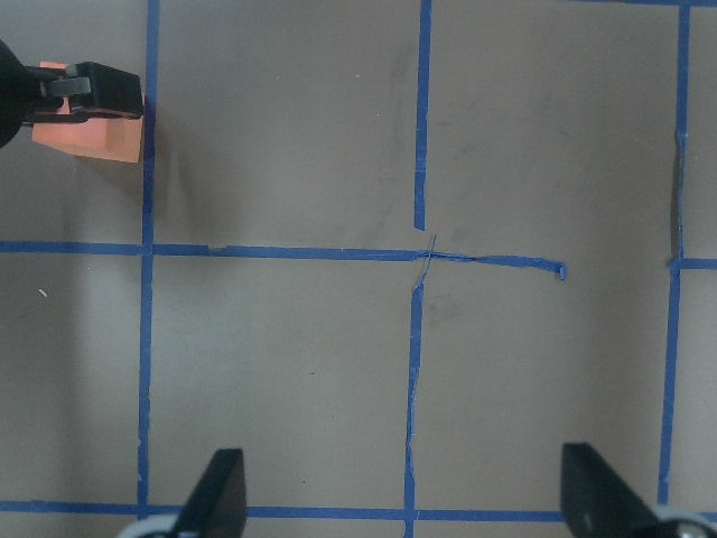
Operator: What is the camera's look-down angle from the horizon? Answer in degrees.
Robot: 87
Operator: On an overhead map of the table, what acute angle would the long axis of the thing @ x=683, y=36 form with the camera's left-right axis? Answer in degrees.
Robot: 89
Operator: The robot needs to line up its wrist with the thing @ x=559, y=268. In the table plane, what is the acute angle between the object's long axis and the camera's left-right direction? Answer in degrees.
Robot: 9
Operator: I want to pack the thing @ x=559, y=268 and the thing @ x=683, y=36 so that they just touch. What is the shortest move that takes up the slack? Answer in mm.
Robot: 103
